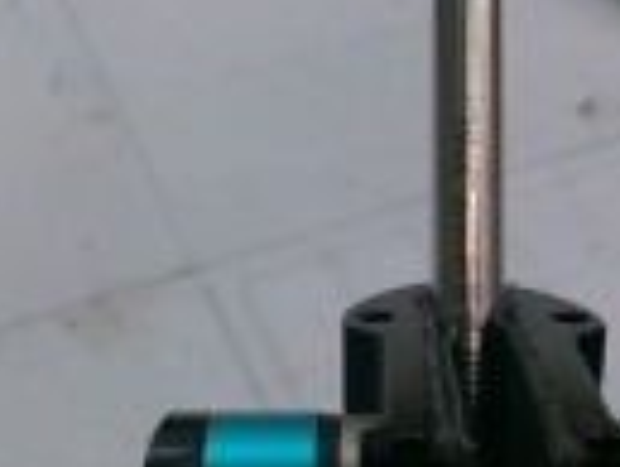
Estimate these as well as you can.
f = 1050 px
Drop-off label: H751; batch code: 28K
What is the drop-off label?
H751
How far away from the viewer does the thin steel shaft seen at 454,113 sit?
~3.9 inches
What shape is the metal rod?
It is long, straight and cylindrical.
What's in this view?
A shiny metal rod runs down from the top of the photo into a black, two-part holder at the lower right. Beside the holder is a black cylindrical part with a bright turquoise band. Behind them is a pale grey surface with thin lines and a few faint marks.
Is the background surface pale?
Yes, the surface behind the parts is a pale grey.
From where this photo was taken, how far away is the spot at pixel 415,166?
~9.3 inches
